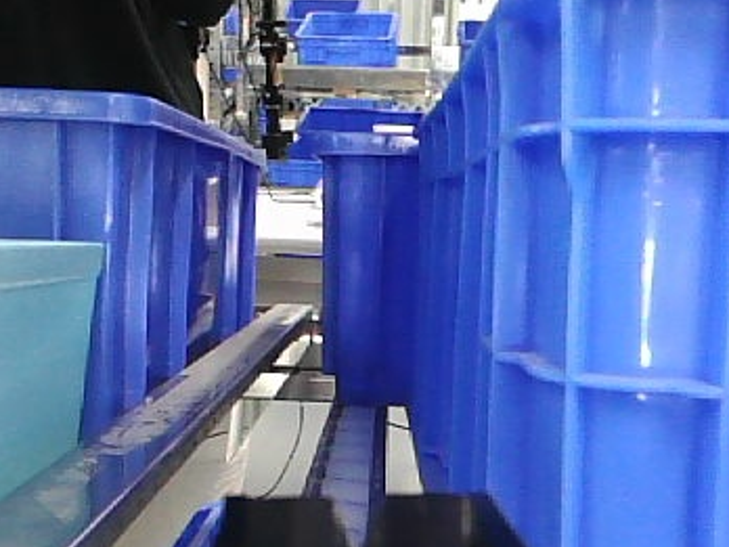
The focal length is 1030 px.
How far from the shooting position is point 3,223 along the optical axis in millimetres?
480

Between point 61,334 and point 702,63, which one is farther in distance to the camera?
point 61,334

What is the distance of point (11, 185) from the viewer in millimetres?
477

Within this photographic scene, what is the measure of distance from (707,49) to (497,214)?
6.2 cm

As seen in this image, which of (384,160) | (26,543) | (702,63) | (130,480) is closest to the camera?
(702,63)

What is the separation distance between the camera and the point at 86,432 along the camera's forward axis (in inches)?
18.36

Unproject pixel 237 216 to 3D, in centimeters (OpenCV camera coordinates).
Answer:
(-9.2, -4.1, 75.0)

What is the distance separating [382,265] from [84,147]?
212 mm

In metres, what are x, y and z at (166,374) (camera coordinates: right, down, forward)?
(-0.106, 0.054, 0.553)

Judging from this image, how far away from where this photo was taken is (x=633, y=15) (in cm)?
21.6

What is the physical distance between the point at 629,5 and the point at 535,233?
57 millimetres

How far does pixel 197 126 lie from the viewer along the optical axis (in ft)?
1.972

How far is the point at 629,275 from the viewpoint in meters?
0.222

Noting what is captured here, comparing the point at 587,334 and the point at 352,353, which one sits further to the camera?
the point at 352,353

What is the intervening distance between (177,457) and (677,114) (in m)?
0.296

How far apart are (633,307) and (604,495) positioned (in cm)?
4.2

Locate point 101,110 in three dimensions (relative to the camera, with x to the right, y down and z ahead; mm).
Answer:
(-120, -75, 473)

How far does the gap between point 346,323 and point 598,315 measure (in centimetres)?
41.5

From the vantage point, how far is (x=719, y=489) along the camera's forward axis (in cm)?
21.9

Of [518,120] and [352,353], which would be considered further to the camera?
[352,353]

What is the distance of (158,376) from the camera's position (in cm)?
54.8

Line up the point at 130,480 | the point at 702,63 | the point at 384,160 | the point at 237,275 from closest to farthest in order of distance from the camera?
the point at 702,63 → the point at 130,480 → the point at 384,160 → the point at 237,275

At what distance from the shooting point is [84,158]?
47.8 centimetres
